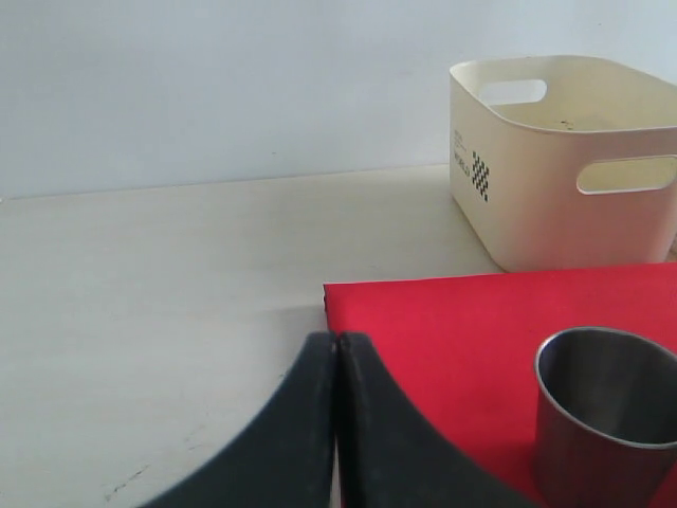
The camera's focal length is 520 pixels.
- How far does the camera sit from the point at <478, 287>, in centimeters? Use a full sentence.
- The estimated depth of the point at <478, 287> from the camera is 42.8 cm.
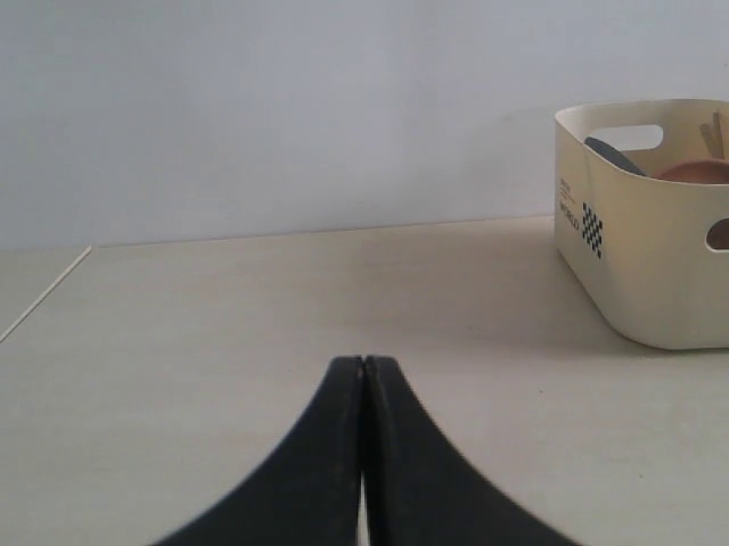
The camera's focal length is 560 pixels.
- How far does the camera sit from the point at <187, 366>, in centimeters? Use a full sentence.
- The estimated depth of the point at <187, 366> from the camera is 47.0 cm.
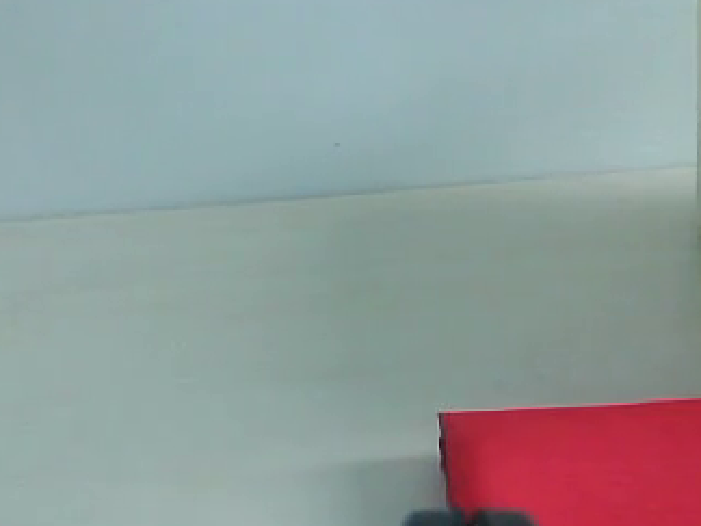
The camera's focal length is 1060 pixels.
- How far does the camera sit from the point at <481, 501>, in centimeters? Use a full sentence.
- The estimated depth of the point at <481, 501> from the camera is 38.5 cm.
